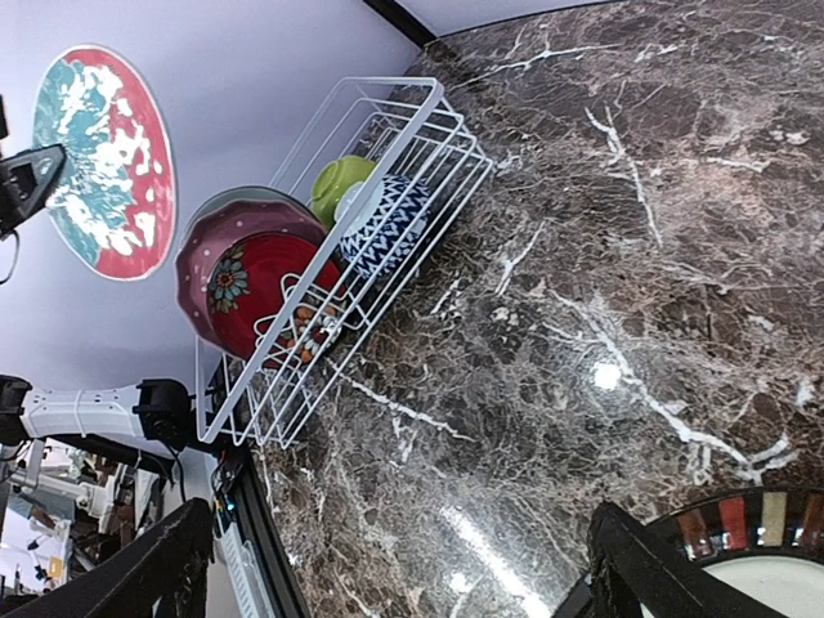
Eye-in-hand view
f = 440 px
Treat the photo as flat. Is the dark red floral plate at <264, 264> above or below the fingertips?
Above.
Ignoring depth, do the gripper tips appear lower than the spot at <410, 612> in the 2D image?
No.
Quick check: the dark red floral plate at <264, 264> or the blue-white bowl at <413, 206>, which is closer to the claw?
The blue-white bowl.
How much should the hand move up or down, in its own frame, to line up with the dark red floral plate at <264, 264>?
Down: 0.066 m.
